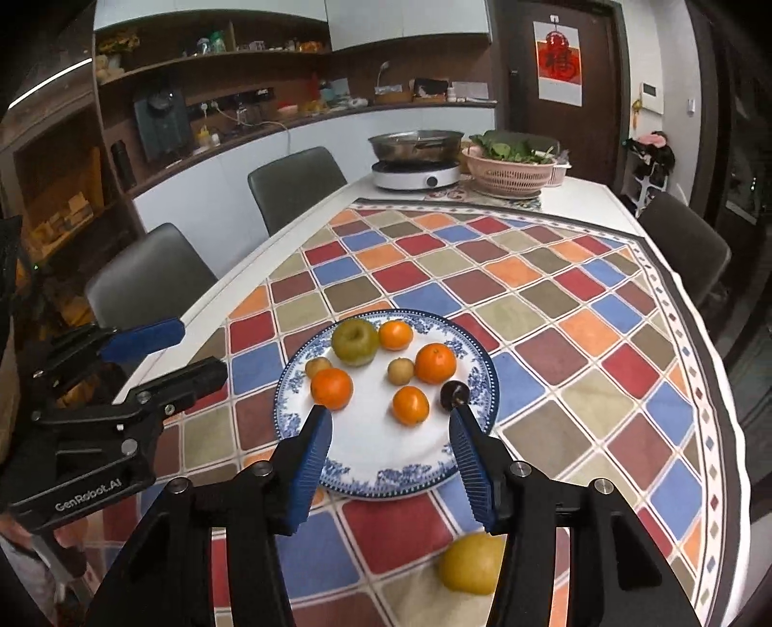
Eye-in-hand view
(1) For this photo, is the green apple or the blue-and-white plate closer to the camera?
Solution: blue-and-white plate
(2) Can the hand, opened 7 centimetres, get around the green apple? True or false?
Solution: true
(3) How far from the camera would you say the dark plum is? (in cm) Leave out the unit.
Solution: 24.4
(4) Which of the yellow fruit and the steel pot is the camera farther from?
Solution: steel pot
